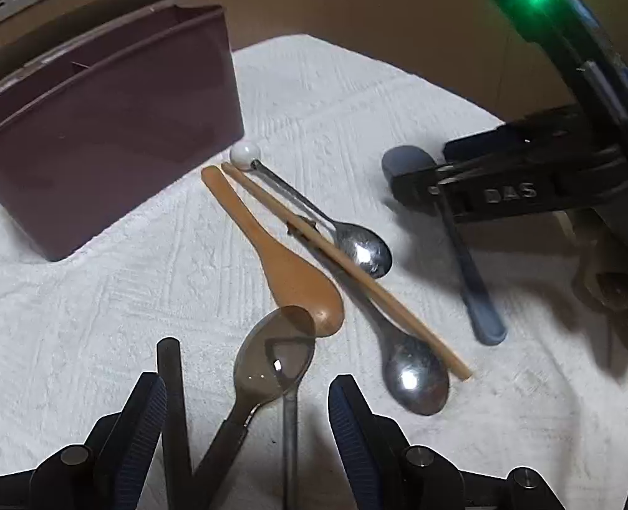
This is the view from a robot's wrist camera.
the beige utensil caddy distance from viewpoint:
Beige utensil caddy not found
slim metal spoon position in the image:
(290,488)
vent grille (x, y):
No vent grille in view
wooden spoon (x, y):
(287,264)
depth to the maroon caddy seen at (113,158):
8.1 inches
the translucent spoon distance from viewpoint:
6.5 inches
